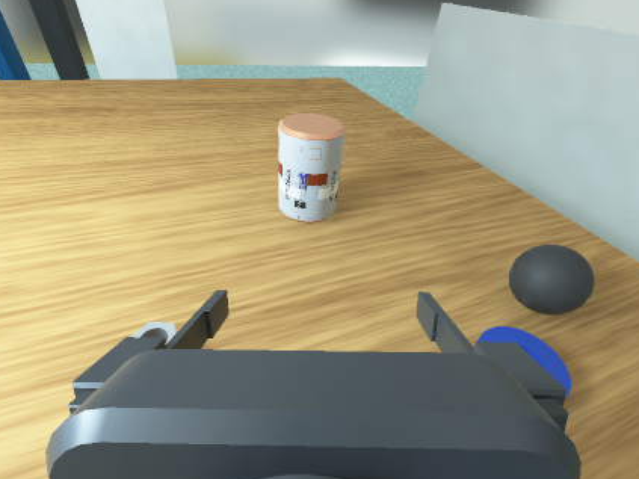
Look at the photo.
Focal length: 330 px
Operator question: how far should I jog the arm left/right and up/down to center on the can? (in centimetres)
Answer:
Just 1.9 centimeters left and 7.0 centimeters up.
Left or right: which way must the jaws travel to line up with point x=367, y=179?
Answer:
That's right.
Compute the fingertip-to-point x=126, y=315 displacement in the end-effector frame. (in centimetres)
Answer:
17.0 centimeters left, 5.5 centimeters down and 9.9 centimeters forward, gripper frame.
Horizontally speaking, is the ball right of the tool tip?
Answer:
Yep.
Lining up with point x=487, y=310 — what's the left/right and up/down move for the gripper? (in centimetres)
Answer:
15.9 centimeters right and 6.7 centimeters down, then it's aligned.
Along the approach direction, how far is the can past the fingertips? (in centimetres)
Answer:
21.1 centimeters more.
